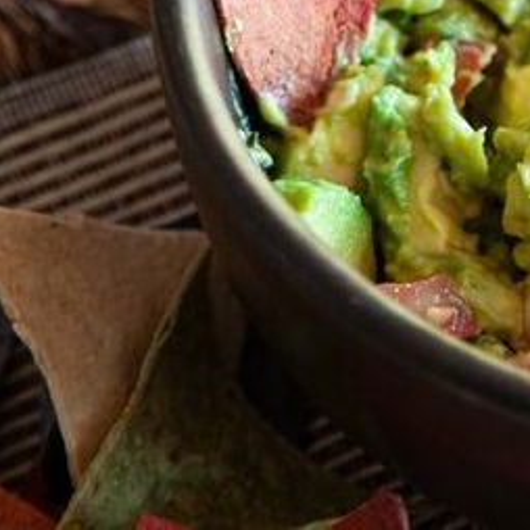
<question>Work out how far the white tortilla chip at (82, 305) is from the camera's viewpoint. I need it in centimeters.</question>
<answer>37 centimetres</answer>
